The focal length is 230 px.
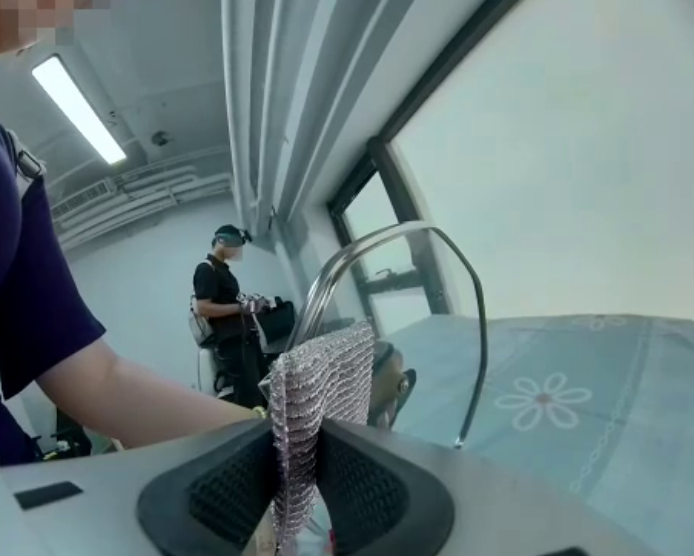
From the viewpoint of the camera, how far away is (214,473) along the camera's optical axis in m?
0.047

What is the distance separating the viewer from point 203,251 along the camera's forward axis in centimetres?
272.3

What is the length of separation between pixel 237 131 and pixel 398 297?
5.194 ft

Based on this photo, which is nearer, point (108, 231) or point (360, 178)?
point (360, 178)

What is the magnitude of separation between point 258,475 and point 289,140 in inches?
68.80

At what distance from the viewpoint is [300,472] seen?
7.9 centimetres

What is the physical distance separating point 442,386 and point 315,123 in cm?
158.8

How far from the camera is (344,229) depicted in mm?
2254

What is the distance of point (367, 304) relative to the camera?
7.623 feet

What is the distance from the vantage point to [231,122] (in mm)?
1050

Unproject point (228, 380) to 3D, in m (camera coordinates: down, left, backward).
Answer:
(0.763, 0.871, -1.468)

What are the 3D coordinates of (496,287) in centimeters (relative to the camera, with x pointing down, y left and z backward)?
(3.5, -74.1, -109.5)

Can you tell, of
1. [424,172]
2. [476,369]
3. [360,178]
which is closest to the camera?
[476,369]

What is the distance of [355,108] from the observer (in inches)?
41.39

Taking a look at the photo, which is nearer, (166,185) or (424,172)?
(424,172)

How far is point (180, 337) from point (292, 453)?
10.718 feet

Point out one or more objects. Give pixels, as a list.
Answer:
- metal mesh scrubber (315,375)

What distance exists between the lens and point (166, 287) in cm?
246.3
